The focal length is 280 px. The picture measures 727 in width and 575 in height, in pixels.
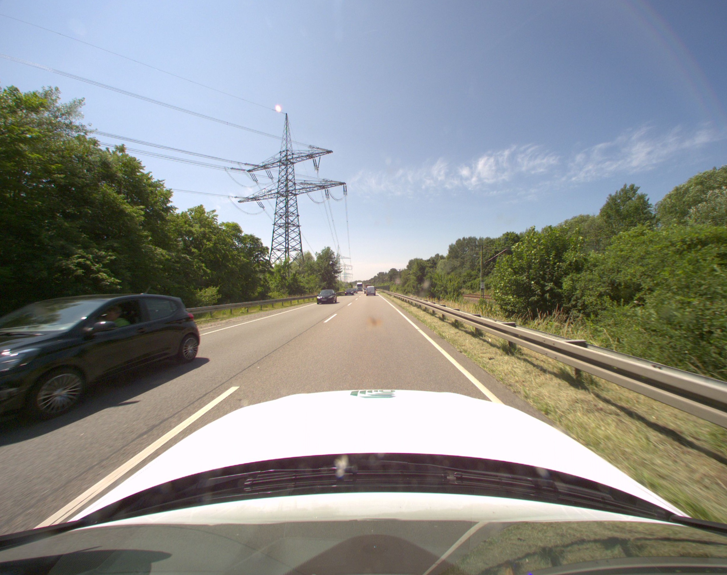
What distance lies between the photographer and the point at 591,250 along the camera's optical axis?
1151 cm

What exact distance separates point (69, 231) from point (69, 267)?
8.54 feet

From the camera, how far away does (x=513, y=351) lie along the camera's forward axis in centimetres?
583

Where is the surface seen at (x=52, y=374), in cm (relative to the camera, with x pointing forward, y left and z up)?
(389, 428, -118)

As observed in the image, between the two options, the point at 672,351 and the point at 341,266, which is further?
the point at 341,266

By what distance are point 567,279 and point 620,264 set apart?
1.62 metres

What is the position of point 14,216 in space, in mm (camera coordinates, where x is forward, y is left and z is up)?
(10591, 13108, 2631)

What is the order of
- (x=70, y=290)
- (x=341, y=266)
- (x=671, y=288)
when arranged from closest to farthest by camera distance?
(x=671, y=288)
(x=70, y=290)
(x=341, y=266)

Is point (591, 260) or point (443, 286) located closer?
point (591, 260)

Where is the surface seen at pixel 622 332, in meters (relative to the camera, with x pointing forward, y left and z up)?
(4.93, -4.73, -0.81)

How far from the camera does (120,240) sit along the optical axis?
14.8 meters

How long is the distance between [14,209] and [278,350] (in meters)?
13.5

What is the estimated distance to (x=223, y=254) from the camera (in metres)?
27.6

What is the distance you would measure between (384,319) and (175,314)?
8415 mm

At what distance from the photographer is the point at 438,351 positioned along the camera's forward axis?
6.24m

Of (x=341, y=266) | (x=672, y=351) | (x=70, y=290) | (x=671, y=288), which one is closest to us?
(x=672, y=351)

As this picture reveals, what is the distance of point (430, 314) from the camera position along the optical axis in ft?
45.1

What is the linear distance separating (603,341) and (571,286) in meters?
4.45

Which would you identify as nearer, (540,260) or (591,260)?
(591,260)

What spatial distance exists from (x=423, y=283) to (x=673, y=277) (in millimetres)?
32895

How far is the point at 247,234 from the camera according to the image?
3318cm

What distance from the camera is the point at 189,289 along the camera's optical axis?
75.9ft

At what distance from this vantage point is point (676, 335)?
4.89 meters
